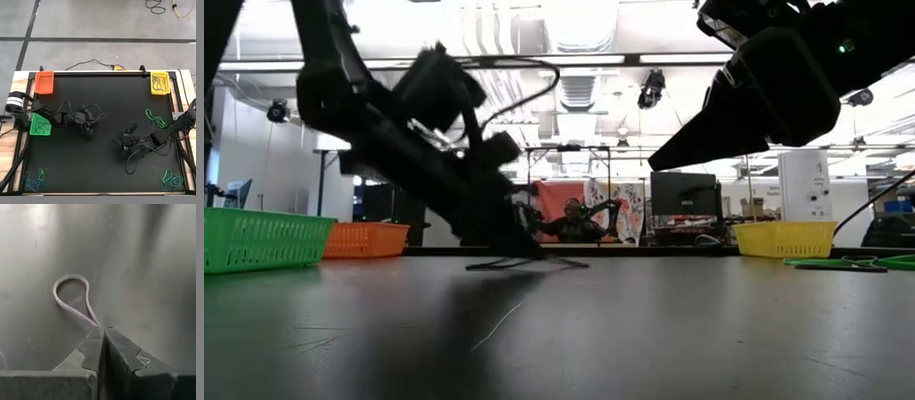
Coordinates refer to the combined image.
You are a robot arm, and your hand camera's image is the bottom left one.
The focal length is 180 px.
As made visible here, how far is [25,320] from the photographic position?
0.133m

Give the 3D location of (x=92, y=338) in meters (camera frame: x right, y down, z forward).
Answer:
(-0.003, 0.018, 0.087)

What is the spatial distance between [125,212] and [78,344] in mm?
194

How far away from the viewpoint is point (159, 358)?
119mm

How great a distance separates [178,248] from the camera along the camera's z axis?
0.623ft

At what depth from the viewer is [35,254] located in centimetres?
18.0

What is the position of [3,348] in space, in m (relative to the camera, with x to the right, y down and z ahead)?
(-0.066, 0.032, 0.119)

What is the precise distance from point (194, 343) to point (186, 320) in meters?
0.019

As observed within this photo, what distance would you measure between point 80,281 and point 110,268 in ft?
0.104

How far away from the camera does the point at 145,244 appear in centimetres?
19.4

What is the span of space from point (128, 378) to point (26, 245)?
0.180 m

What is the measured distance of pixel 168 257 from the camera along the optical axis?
0.181 meters

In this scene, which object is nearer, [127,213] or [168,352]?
[168,352]

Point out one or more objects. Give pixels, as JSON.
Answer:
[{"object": "thin rubber band", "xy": [74, 303]}]

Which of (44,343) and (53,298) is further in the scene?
(53,298)

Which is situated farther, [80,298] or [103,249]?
[103,249]

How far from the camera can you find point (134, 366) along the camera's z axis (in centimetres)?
6.1

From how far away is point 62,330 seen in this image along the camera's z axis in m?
0.128
